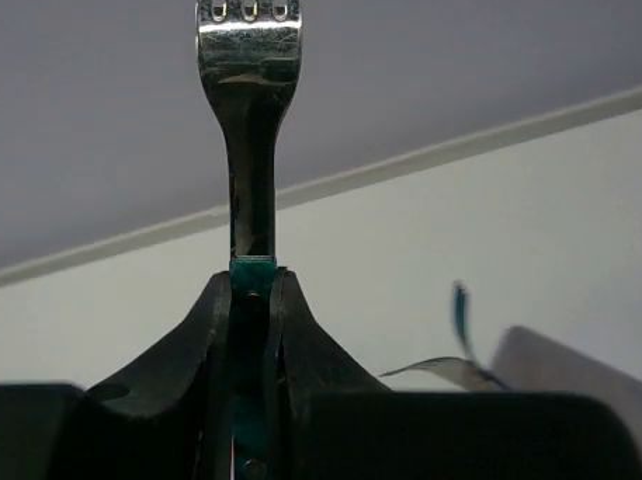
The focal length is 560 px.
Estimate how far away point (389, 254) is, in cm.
51.8
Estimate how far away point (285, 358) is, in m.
0.088
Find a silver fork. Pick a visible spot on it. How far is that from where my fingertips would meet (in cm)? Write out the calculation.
Where the fingertips would meet: pixel (257, 286), depth ≈ 14.9 cm
Silver fork: pixel (247, 45), depth ≈ 13.2 cm
Ahead = object depth − fingertip depth = 13.2 − 14.9 = -1.7 cm
Right of the fingertips ≈ -0.2 cm
Down from the fingertips ≈ -6.0 cm
Straight-line distance = √(ahead² + right² + down²) = √((-1.7)² + (-0.2)² + (-6.0)²) = 6.2 cm
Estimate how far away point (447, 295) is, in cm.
47.5
